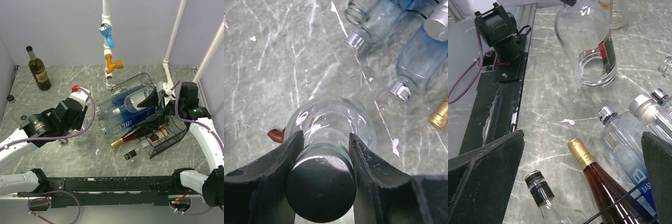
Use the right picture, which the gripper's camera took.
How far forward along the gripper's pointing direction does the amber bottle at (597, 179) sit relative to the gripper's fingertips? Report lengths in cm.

4.5

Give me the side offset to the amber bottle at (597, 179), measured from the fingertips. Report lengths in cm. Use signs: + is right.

2.0

